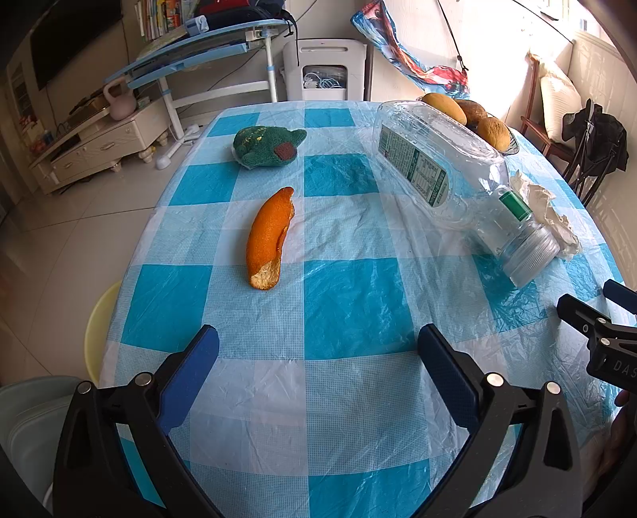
Input: Distance of the spot at pixel (431, 99) from the lens? Measure in mm. Leave out the unit.
Output: 236
Input: What's the range from the camera to the spot at pixel (385, 367)? Measure in mm. Leave out the unit.
Output: 103
Input: Give me the range from the camera to the table @ (358, 430). Measure in mm. Leave out the unit.
Output: 86
